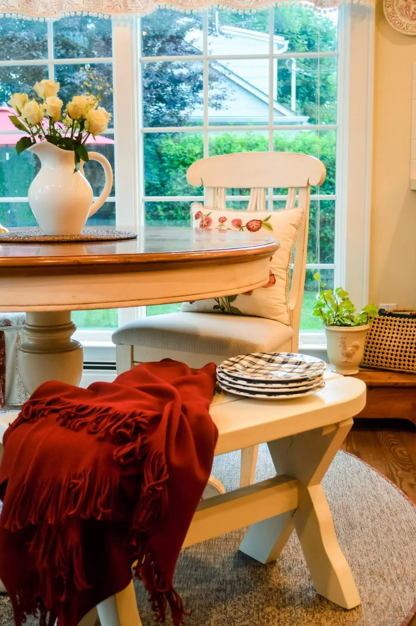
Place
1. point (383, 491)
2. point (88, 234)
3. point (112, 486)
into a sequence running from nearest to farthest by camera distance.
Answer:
point (112, 486) → point (88, 234) → point (383, 491)

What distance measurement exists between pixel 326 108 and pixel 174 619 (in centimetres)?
261

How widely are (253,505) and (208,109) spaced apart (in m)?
2.30

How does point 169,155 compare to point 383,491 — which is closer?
point 383,491

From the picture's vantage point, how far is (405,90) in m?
3.05

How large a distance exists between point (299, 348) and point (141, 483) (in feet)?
7.46

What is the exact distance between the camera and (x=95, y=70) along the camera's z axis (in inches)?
127

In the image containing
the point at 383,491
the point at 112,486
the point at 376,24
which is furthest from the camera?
the point at 376,24

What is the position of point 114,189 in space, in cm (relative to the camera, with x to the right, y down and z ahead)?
(-48, -63, 338)

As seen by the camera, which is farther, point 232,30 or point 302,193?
point 232,30

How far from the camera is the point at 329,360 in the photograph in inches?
115

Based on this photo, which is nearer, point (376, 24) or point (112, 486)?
point (112, 486)

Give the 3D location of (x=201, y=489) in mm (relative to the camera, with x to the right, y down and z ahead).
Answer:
(-11, 308, 1166)

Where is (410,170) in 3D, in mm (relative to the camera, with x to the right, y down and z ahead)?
(946, -666, 3099)

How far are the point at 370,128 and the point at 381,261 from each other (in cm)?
62

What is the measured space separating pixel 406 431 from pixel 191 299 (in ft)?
5.73

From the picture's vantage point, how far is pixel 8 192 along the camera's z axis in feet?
11.3

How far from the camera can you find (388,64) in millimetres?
3046

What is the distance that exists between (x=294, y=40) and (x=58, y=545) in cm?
275

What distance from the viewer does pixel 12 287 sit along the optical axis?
123cm

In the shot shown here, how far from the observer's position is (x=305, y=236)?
234 cm

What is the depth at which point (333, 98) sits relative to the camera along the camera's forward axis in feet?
10.4

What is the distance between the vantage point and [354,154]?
310 cm
